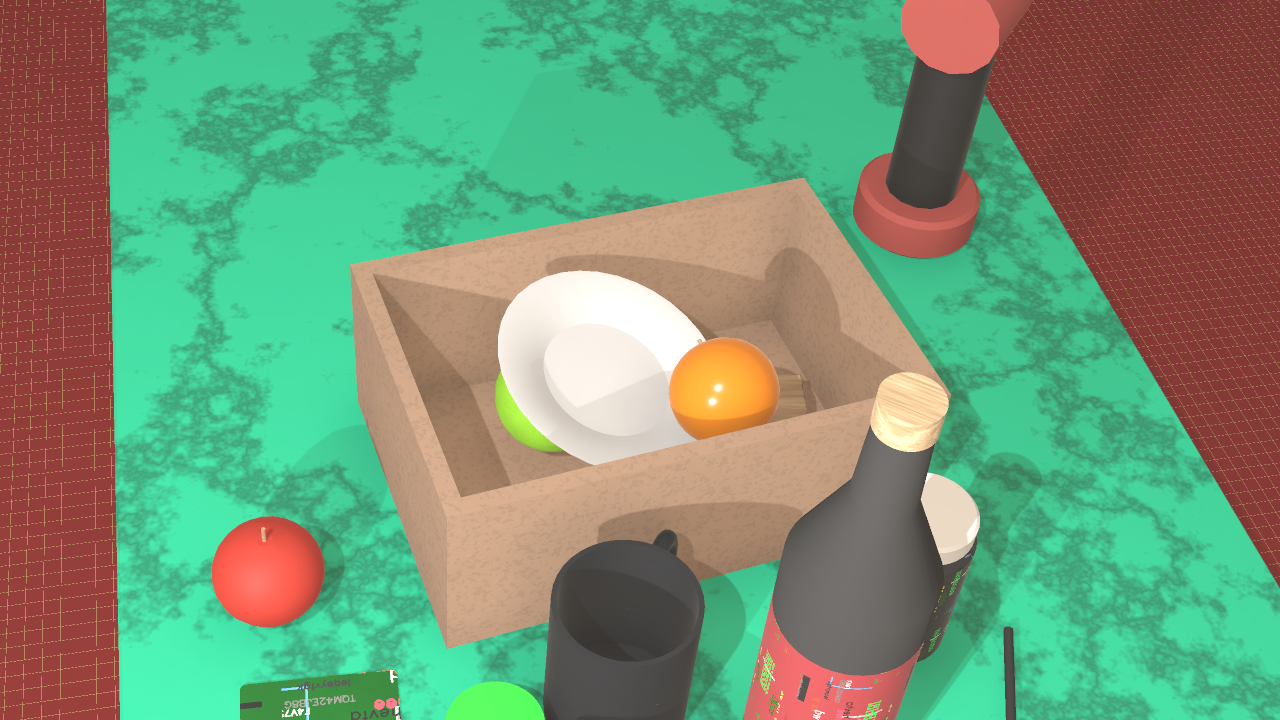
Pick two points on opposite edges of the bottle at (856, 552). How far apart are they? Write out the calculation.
True size ≈ 7.4 cm
Edge pixels: (787, 536), (943, 574)
Size in pixels = sqrt((943 - 787)^2 + (574 - 536)^2) = 161 px
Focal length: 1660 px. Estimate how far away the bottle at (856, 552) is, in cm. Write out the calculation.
Depth = focal length * true size / size in pixels = 1660 * 7.4 / 161 = 76.3 cm
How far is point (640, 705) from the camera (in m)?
0.859
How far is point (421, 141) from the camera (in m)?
1.256
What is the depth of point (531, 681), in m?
0.933
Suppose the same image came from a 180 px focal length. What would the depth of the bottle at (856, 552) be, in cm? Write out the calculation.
Depth = focal length * true size / size in pixels = 180 * 7.4 / 161 = 8.3 cm
